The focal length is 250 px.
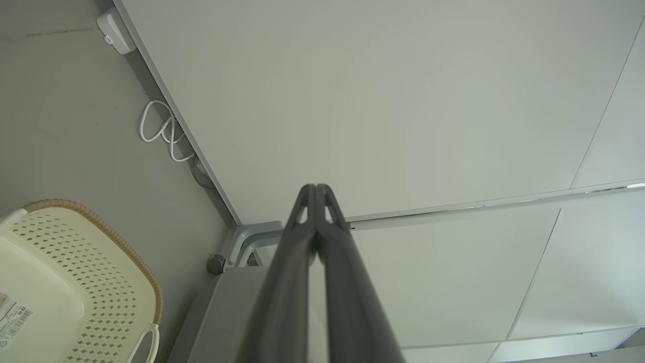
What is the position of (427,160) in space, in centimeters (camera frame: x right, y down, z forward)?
(31.9, -4.4, 75.0)

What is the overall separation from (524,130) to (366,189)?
1.584ft

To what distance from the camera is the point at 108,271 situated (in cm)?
39.6

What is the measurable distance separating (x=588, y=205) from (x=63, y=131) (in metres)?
1.486

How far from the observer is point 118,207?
0.540 m

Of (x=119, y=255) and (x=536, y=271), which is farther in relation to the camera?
(x=536, y=271)

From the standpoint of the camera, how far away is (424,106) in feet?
2.155

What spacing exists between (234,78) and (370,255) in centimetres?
79.8

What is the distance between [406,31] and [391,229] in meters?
0.645

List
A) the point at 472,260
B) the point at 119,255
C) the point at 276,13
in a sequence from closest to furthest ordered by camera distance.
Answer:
1. the point at 119,255
2. the point at 276,13
3. the point at 472,260

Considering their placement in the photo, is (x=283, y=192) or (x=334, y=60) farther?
(x=283, y=192)

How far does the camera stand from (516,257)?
3.165ft

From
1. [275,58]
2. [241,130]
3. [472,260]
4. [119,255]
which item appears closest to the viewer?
[119,255]

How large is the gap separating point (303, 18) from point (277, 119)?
0.254 meters

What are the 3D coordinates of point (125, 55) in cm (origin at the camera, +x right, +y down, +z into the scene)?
(-52.0, -31.2, 61.9)

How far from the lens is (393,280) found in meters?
1.077

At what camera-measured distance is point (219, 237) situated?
88.9 cm

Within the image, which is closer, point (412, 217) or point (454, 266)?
point (412, 217)

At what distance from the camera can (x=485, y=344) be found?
1.373m

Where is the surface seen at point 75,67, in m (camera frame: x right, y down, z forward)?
(-0.532, -0.230, 0.496)

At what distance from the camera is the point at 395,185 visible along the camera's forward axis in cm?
80.6

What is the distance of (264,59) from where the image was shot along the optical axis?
59.8 centimetres

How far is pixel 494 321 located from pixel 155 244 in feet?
5.151
